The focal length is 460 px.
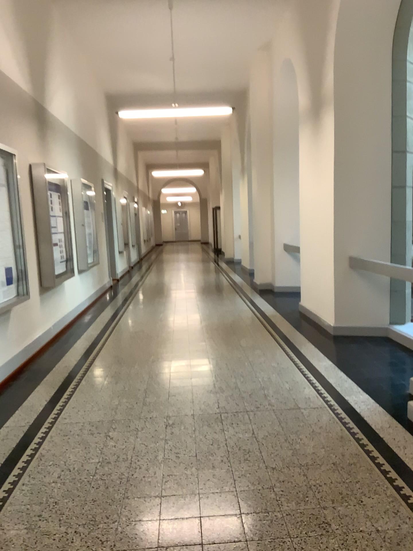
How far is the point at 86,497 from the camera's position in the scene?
8.03 feet

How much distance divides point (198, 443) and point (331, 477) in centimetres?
87

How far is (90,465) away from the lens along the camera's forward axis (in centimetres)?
277

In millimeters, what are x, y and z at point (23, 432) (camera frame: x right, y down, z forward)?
(-1283, 1108, 3217)

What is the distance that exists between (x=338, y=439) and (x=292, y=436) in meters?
0.29

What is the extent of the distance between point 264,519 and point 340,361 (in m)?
2.46

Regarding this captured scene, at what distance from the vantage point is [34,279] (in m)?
4.88

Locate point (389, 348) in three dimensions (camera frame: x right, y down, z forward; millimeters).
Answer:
(1867, 767, 4727)

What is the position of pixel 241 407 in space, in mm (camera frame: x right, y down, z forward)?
(257, 1019, 3533)

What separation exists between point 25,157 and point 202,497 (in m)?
3.76

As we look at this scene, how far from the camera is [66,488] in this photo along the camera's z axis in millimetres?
2533

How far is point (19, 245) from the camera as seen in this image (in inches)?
181

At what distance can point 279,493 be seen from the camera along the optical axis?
2414mm

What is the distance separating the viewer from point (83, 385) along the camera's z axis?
13.6 feet

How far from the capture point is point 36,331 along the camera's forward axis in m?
4.93

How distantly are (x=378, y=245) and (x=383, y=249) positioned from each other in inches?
2.5

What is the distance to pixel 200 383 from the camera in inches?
160

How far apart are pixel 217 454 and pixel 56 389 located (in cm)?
186
